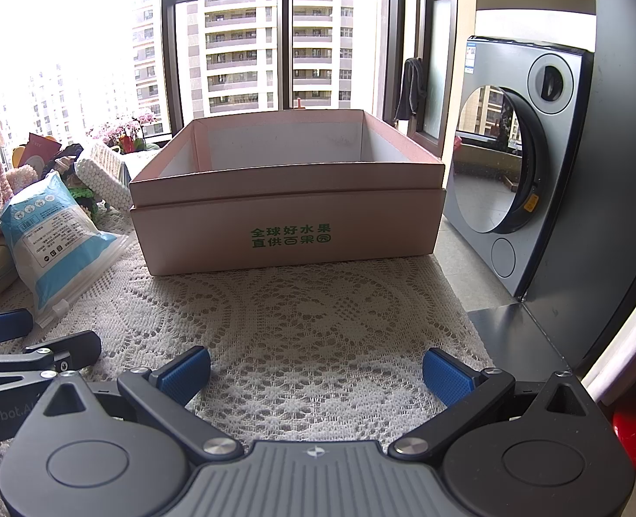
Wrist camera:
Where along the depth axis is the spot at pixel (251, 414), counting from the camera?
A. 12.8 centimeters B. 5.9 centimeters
A
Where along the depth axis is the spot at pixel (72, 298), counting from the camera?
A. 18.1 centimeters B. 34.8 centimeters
A
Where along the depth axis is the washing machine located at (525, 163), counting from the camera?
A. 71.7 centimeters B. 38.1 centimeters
A
